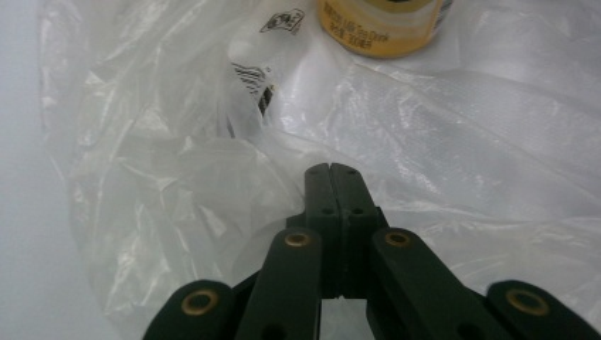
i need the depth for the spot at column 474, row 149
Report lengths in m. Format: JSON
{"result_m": 0.135}
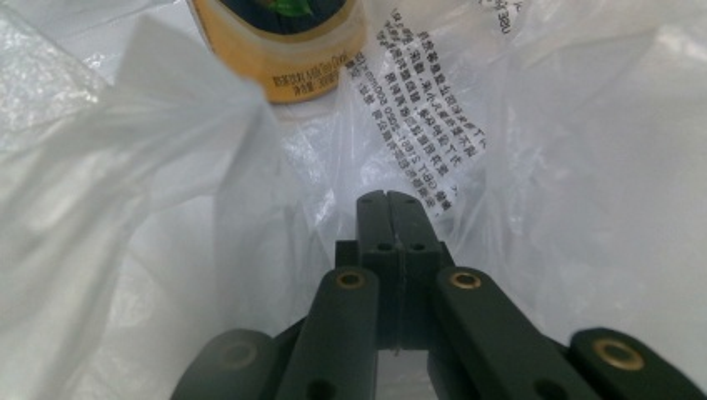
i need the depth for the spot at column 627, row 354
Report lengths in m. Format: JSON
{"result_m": 0.057}
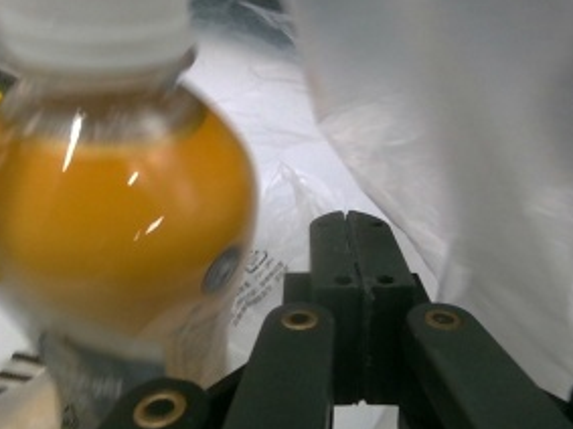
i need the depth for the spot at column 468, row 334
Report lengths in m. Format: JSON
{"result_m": 0.066}
